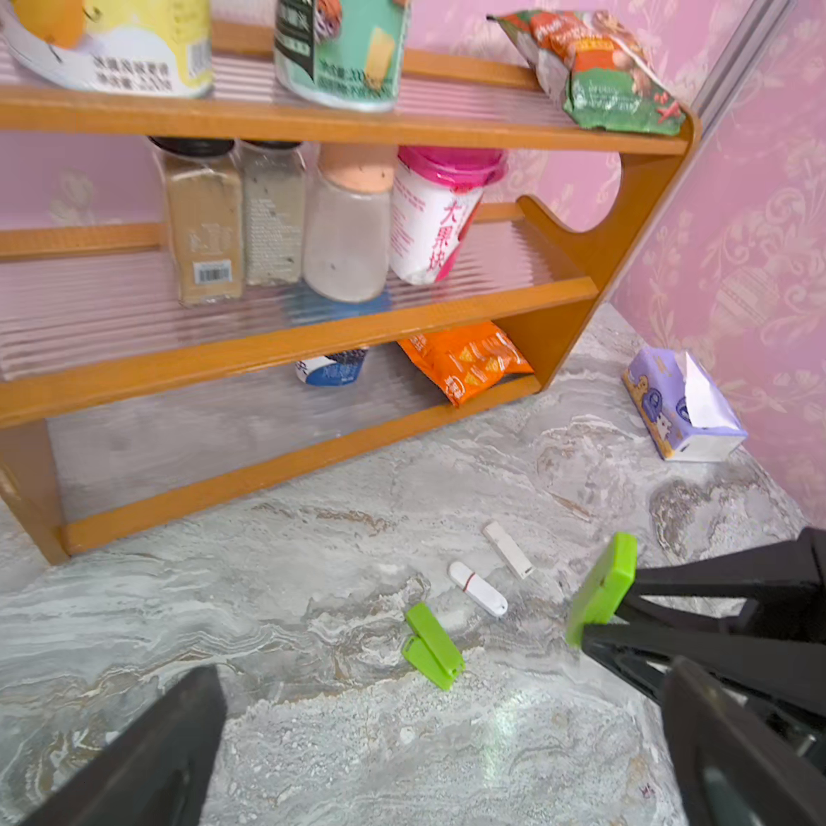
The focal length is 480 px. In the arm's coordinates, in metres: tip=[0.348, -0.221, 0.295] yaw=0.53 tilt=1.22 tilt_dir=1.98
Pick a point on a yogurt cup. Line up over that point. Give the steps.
Yogurt cup: at (442, 181)
Where the gripper would land: (308, 811)
Error right in the picture ≈ 0.009 m
Error up in the picture ≈ 0.294 m
Picture right, in the arm's axes = (cos(yaw), sin(yaw)) = (cos(0.53), sin(0.53)) = (0.863, 0.506)
Picture up, in the arm's axes = (-sin(yaw), cos(yaw)) = (-0.506, 0.863)
Move = error right × picture right + error up × picture up = 0.009 × (0.863, 0.506) + 0.294 × (-0.506, 0.863) = (-0.141, 0.258) m
New position = tip + move = (0.348, -0.221) + (-0.141, 0.258) = (0.207, 0.037) m
Distance to move = √((-0.141)² + 0.258²) = 0.294 m
Lined up to begin with (within 0.02 m)? 0.294 ≥ 0.02, so no
